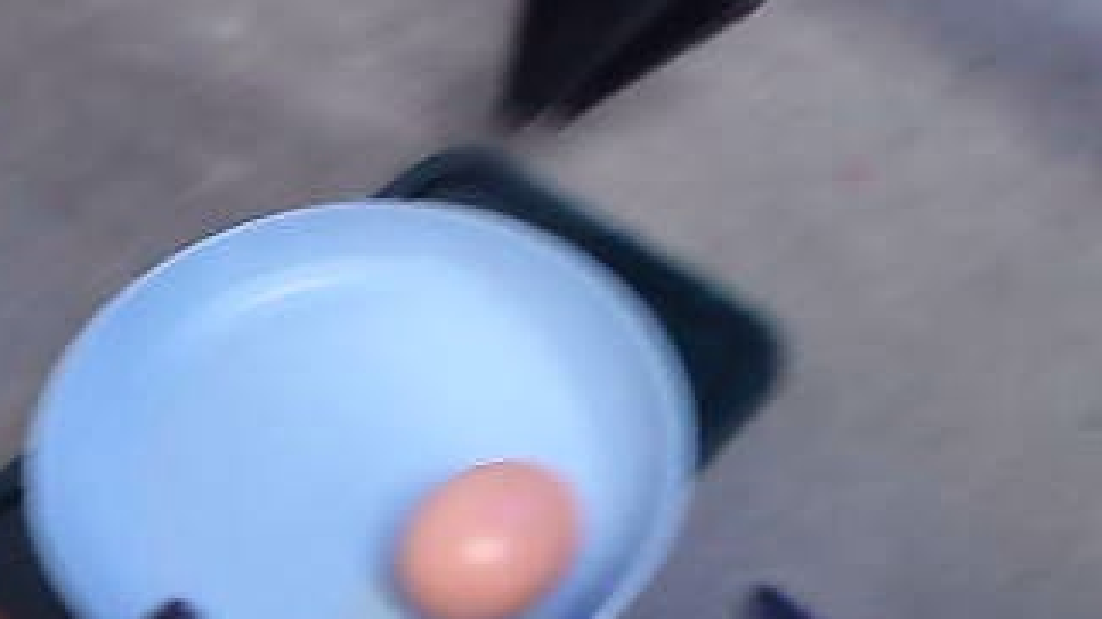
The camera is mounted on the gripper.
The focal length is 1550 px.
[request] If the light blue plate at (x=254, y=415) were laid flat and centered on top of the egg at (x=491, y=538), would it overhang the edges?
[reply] yes
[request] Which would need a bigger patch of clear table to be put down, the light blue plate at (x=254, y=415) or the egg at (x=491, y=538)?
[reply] the light blue plate
